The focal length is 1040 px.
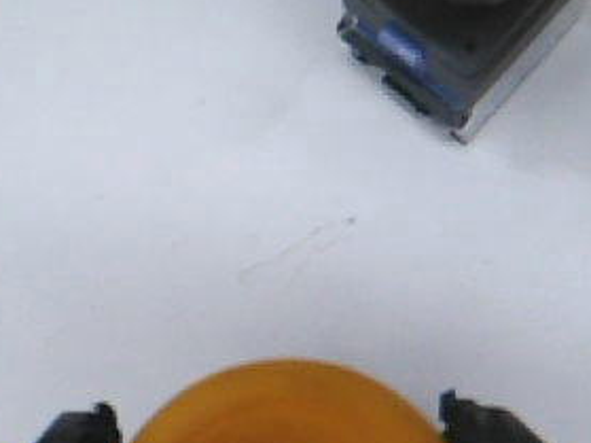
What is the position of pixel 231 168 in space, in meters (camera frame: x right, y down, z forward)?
(-0.012, -0.010, 0.201)

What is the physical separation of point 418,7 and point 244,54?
0.053 meters

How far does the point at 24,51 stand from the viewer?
0.687 feet

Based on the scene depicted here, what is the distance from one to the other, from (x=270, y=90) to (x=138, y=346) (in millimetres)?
56

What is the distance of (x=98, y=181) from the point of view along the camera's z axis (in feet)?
0.667

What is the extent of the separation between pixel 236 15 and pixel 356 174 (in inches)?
1.59

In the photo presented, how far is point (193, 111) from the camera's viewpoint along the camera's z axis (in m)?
0.204

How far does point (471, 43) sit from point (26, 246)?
96 mm

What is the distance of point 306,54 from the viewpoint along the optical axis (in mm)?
203

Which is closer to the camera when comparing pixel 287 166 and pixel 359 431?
pixel 359 431

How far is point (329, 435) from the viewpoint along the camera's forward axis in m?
0.105

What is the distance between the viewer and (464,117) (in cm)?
18.0

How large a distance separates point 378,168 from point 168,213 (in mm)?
41

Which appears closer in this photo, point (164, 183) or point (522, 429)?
point (522, 429)

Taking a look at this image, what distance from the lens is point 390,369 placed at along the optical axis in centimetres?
19.1

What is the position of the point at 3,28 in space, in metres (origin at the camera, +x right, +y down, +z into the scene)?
(-0.059, -0.039, 0.211)

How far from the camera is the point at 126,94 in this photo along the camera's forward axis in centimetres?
20.6

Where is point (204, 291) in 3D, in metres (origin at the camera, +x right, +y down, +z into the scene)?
(-0.017, 0.013, 0.197)

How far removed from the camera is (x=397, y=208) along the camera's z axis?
19.6 centimetres

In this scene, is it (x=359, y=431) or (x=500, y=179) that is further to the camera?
(x=500, y=179)
